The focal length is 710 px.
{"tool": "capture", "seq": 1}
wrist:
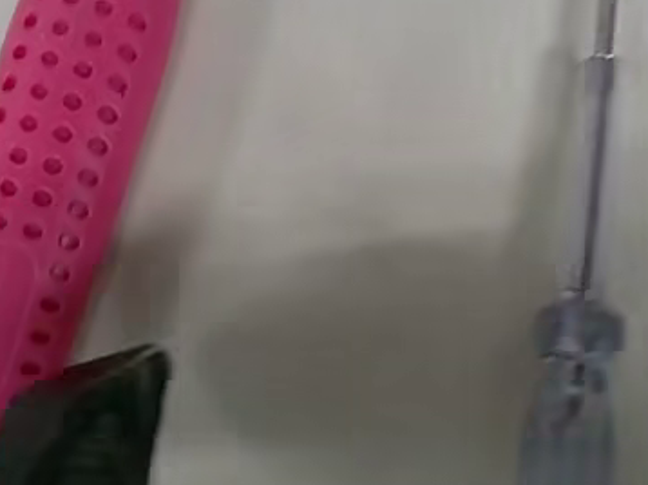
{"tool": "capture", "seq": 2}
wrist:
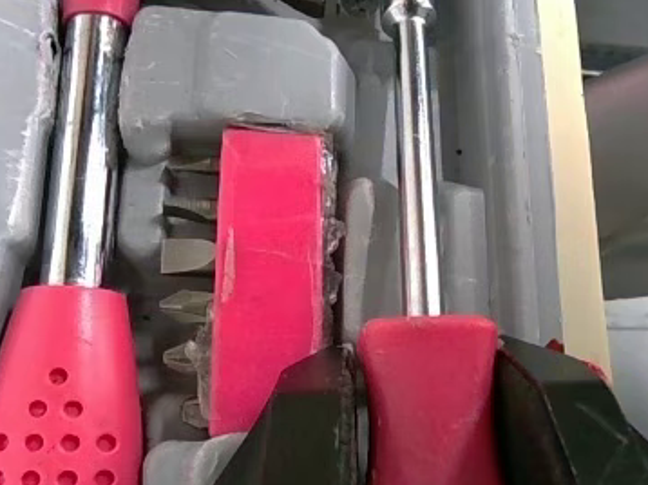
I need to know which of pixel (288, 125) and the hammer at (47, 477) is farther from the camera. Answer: pixel (288, 125)
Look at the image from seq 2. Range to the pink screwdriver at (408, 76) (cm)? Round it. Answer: about 12 centimeters
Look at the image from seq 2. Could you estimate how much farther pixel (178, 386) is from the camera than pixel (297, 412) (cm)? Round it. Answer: about 3 centimeters
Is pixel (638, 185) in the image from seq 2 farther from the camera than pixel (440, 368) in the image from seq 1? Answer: yes
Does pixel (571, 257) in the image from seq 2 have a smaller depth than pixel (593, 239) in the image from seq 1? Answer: no
